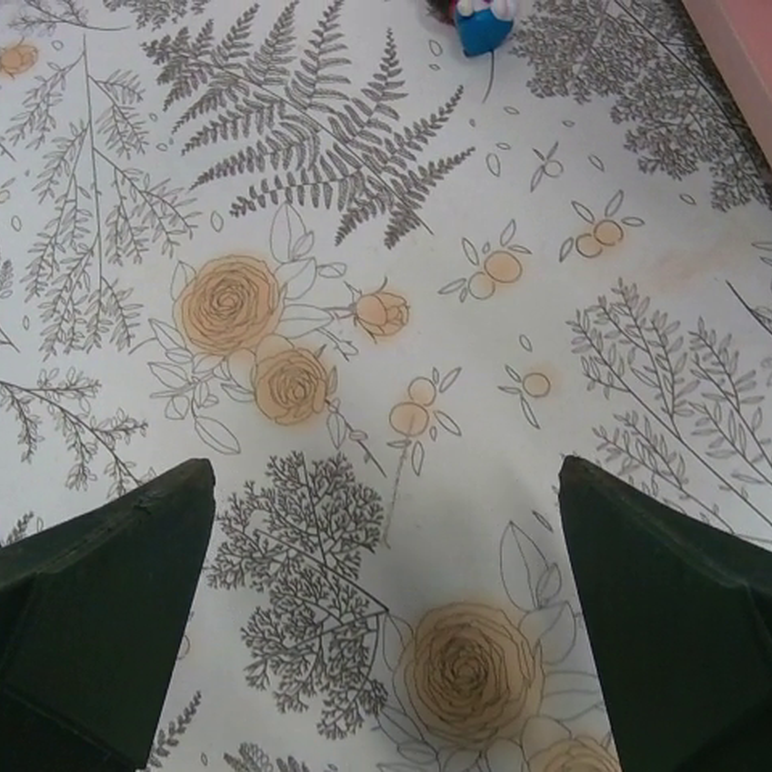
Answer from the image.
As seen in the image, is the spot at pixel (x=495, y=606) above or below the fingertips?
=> below
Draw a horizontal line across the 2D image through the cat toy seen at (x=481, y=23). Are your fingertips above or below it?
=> below
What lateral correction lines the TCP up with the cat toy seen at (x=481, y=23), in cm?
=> right by 3.3 cm
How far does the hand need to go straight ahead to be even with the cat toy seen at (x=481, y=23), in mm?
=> 165 mm
